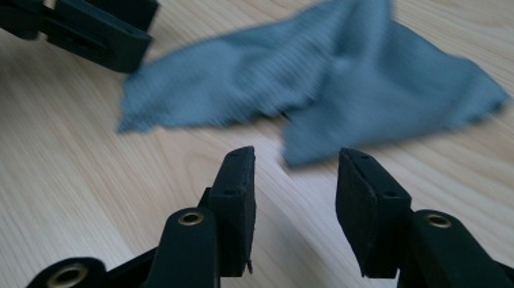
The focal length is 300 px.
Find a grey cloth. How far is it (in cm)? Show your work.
Position in the image: (332, 67)
Edges: (119, 127), (442, 53)
Span in the image = √((442 - 119)² + (127 - 53)²) = 331 px
True span ≈ 19.1 cm
Distance from the camera = focal length × true span / span in the image = 300 × 19.1 / 331 = 17.3 cm
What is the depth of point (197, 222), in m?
0.070
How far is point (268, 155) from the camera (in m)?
0.152
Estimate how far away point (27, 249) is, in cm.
12.8
